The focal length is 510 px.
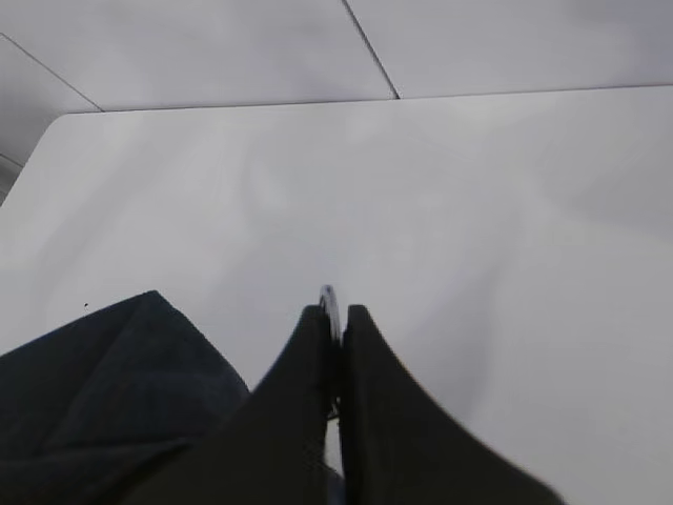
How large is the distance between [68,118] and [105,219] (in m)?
0.199

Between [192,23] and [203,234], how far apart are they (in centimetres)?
16.8

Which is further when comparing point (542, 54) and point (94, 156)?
point (94, 156)

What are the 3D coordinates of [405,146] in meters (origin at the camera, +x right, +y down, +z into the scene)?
(0.050, -0.065, 0.386)

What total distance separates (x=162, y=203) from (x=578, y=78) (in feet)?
1.171

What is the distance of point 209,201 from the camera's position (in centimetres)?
45.3

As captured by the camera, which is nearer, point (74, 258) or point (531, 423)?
point (531, 423)

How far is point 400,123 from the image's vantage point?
0.398 metres

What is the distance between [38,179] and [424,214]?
0.470 metres

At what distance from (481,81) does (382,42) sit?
0.250 feet

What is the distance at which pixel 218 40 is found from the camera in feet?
1.372

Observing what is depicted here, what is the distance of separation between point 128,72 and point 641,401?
49.6cm

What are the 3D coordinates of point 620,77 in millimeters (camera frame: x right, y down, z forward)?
(180, -99, 332)

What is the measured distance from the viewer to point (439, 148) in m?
0.372

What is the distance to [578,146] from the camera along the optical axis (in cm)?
32.6

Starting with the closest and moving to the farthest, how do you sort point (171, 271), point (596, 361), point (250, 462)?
point (250, 462) < point (596, 361) < point (171, 271)

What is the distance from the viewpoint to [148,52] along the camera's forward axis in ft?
1.517

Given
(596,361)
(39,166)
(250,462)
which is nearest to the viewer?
(250,462)

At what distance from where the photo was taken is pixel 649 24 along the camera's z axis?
0.291 metres

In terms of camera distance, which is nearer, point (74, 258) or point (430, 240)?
point (430, 240)

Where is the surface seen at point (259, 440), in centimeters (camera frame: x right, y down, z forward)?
(-1.1, 2.7, 6.9)

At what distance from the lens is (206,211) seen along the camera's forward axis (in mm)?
449

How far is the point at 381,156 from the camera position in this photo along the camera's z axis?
15.44 inches
